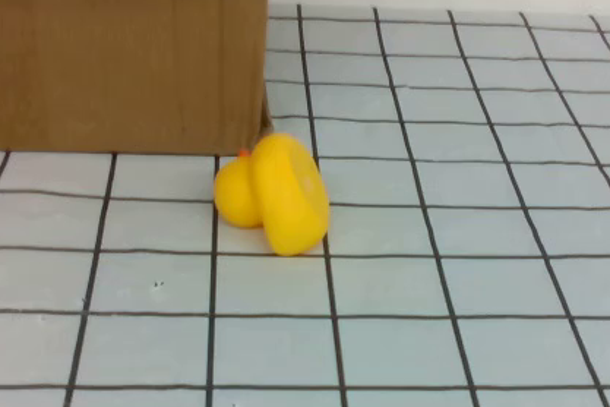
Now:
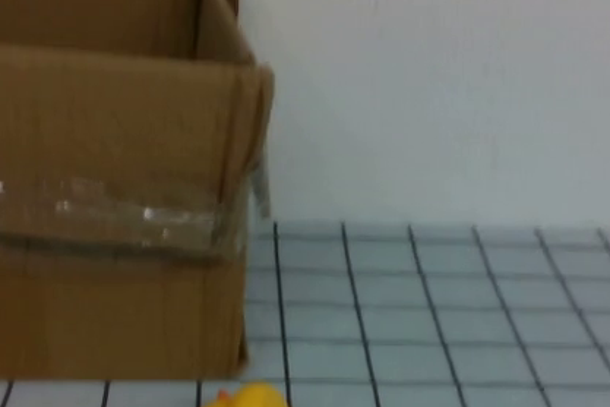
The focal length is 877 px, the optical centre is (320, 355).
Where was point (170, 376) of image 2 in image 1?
[184, 150]
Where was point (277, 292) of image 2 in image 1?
[301, 72]
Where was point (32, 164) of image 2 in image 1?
out of view
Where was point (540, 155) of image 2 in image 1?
out of view
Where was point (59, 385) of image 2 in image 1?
[60, 156]
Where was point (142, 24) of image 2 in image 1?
out of view
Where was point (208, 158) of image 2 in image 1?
out of view
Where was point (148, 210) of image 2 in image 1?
out of view
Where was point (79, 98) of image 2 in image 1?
out of view
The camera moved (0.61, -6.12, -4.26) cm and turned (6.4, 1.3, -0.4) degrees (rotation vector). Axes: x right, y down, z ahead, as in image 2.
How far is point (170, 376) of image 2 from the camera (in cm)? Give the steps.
Same point in image 1: (184, 150)
Lens distortion: small
Without the rotation = (184, 150) rotated by (-6.4, -1.3, 0.4) degrees = (167, 250)
Parallax in y = 250 - 376 = -126 px
Pixels from centre = 250 - 355 = -105 px
Depth = (focal length * move down - pixels from centre * move ahead) / parallax = (877 * (-6.12) - (-105) * (-4.26)) / (-126) = (-5367.24 - 447.3) / (-126) = -5814.54 / (-126) = 46.1 cm
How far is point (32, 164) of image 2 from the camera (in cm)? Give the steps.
Same point in image 1: out of view, so can't triangulate
Estimated depth ~ 37.2 cm
